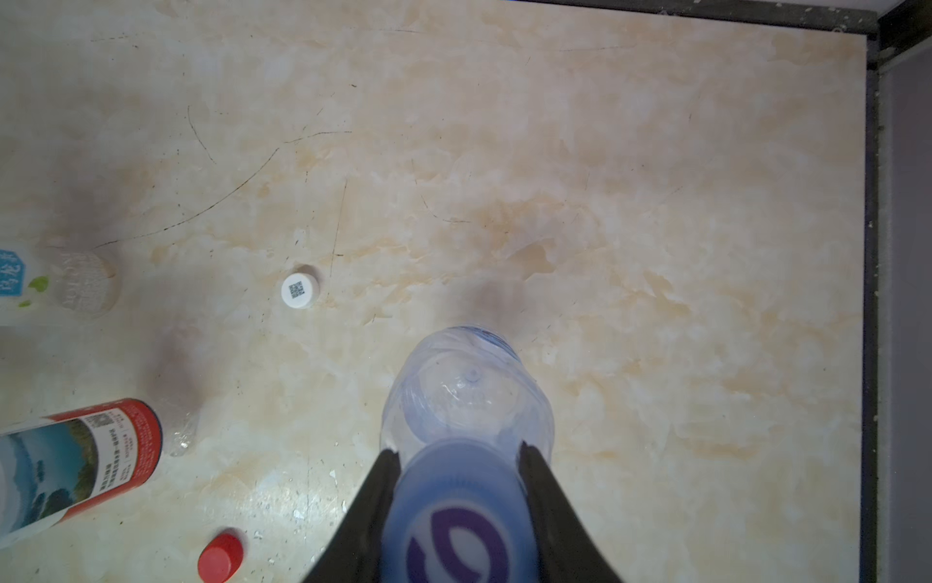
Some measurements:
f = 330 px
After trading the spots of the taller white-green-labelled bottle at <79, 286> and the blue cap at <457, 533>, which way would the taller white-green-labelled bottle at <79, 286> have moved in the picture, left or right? right
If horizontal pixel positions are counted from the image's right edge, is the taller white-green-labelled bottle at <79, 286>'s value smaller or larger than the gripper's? larger
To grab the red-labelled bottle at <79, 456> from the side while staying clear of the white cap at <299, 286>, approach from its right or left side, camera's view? left
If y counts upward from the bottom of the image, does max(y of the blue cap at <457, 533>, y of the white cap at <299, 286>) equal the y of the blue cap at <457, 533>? no
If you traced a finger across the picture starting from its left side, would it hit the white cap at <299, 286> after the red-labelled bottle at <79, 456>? yes
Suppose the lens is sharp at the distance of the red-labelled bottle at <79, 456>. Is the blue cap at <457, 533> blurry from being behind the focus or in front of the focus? in front of the focus
